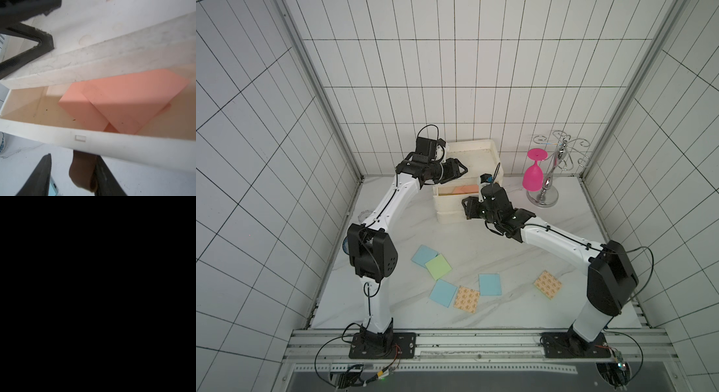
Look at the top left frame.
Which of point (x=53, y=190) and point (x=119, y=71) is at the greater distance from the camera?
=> point (x=53, y=190)
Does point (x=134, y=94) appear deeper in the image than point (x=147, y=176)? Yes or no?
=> no
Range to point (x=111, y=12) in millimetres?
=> 115 millimetres
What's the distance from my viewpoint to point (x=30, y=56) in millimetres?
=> 107 millimetres
